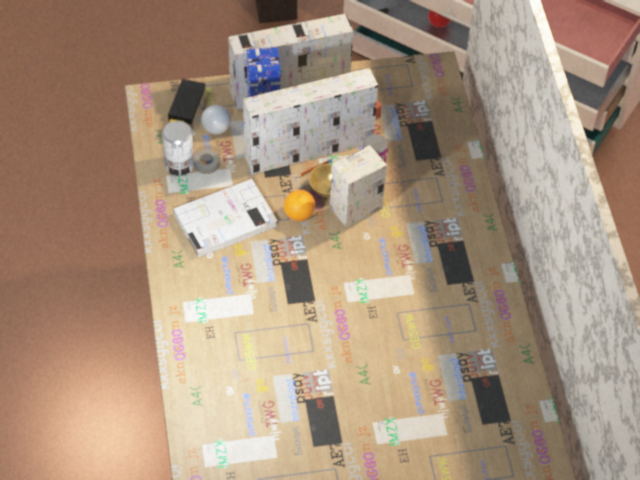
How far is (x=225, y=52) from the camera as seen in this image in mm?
5108

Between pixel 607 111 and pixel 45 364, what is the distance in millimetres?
1797

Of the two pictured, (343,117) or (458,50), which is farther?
(458,50)

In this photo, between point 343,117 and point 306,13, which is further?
point 306,13

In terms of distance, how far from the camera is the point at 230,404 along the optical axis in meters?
3.282

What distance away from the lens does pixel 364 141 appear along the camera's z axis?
3.528m

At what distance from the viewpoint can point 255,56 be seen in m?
3.572

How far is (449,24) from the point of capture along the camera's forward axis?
4.912 meters

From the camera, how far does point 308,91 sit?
3.518m

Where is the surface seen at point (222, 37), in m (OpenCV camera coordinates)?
(-0.312, -0.649, 5.146)

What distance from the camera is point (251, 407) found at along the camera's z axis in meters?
3.278

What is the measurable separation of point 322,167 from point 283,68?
0.839 feet

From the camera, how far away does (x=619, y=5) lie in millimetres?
4586

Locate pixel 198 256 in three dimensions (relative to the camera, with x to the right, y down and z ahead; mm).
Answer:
(-265, 36, 3497)

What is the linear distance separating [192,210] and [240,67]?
352 mm

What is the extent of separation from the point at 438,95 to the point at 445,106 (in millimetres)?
37

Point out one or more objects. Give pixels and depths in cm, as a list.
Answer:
- box (296,53): 365.3 cm

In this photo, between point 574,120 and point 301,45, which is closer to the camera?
point 574,120
